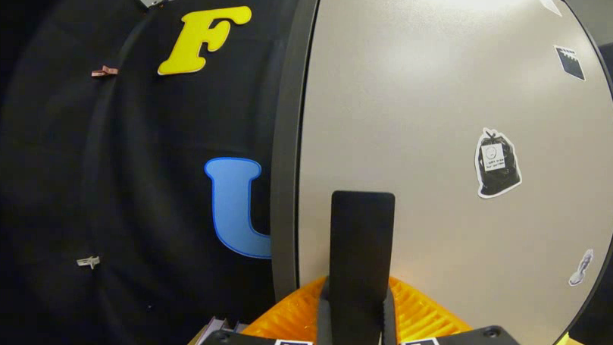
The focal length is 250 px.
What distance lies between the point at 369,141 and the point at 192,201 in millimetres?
624

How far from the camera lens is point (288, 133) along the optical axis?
0.152m

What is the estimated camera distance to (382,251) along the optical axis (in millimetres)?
105

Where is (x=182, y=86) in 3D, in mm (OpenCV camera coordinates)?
(-400, -294, 646)

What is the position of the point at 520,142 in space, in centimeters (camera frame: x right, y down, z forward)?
(15.2, -2.4, 12.4)

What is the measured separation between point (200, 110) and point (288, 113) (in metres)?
0.597

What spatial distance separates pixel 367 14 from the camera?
5.63 inches

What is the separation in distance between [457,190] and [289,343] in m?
0.135

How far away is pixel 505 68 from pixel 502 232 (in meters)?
0.144

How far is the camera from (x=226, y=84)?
0.644 meters

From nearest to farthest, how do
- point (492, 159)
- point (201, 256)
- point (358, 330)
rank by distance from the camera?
point (358, 330) → point (492, 159) → point (201, 256)

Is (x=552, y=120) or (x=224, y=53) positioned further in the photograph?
(x=224, y=53)

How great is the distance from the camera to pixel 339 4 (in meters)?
0.148

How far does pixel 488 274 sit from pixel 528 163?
0.100m

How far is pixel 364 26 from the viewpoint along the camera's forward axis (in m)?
0.144

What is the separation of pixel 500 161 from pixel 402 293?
119 millimetres

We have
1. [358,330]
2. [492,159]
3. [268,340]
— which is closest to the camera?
[268,340]

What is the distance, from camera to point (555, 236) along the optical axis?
0.376ft

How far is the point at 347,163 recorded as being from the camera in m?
0.145

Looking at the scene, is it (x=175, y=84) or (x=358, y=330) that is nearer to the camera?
(x=358, y=330)

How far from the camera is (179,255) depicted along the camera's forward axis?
2.058ft

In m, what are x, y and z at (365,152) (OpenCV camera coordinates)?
(0.036, -0.014, 0.143)

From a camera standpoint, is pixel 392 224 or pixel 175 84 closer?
pixel 392 224
